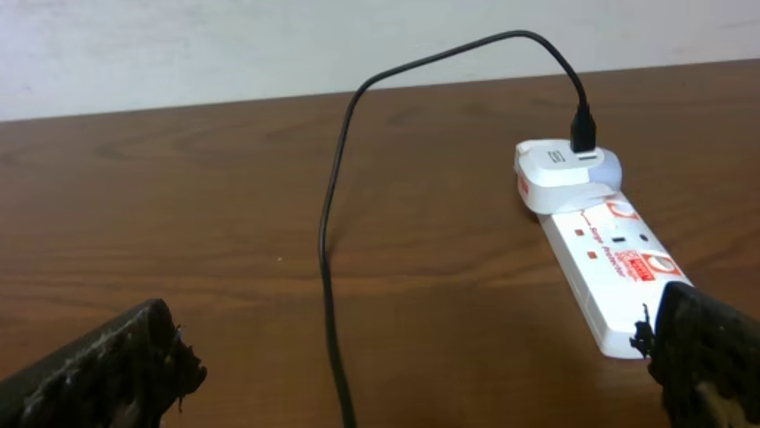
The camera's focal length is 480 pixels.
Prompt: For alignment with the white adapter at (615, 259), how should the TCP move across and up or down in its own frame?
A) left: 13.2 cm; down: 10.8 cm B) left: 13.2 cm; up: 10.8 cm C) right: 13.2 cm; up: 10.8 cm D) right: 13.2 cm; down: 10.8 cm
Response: D

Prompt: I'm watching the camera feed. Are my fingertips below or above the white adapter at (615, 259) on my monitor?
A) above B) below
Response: B

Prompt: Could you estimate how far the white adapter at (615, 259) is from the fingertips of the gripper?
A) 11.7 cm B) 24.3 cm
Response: B

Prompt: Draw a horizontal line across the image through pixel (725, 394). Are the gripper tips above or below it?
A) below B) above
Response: B

